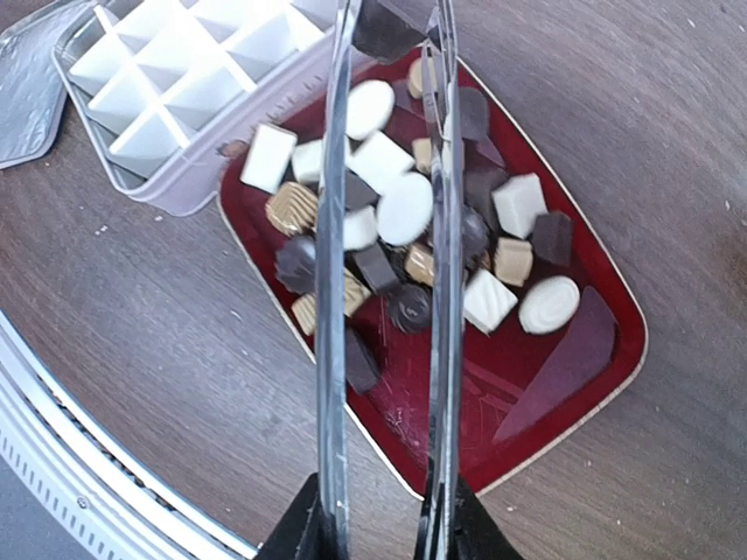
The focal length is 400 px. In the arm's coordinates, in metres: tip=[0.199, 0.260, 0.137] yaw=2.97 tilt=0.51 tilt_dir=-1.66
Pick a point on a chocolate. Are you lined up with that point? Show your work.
Chocolate: at (409, 308)
Spot straight below the gripper: (395, 395)
Offset right in the picture ~ 0.008 m
Offset up in the picture ~ 0.049 m
Picture right, in the arm's axes = (cos(yaw), sin(yaw)) = (cos(2.97), sin(2.97)) = (-0.985, 0.171)
Picture up, in the arm's axes = (-sin(yaw), cos(yaw)) = (-0.171, -0.985)
Move = offset right * picture right + offset up * picture up = 0.008 * (-0.985, 0.171) + 0.049 * (-0.171, -0.985) = (-0.016, -0.047) m
New position = tip + move = (0.199, 0.260) + (-0.016, -0.047) = (0.183, 0.213) m
Distance to move = sqrt((-0.016)**2 + (-0.047)**2) = 0.050 m
Lined up (within 0.02 m)? 0.050 >= 0.02, so no
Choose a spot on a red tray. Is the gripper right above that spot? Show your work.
Red tray: at (502, 362)
Spot straight below the gripper: (395, 395)
Offset right in the picture ~ 0.062 m
Offset up in the picture ~ 0.018 m
Picture right, in the arm's axes = (cos(yaw), sin(yaw)) = (cos(2.97), sin(2.97)) = (-0.985, 0.171)
Picture up, in the arm's axes = (-sin(yaw), cos(yaw)) = (-0.171, -0.985)
Move = offset right * picture right + offset up * picture up = 0.062 * (-0.985, 0.171) + 0.018 * (-0.171, -0.985) = (-0.064, -0.007) m
New position = tip + move = (0.199, 0.260) + (-0.064, -0.007) = (0.135, 0.253) m
Distance to move = sqrt((-0.064)**2 + (-0.007)**2) = 0.064 m
Lined up (within 0.02 m)? 0.064 >= 0.02, so no
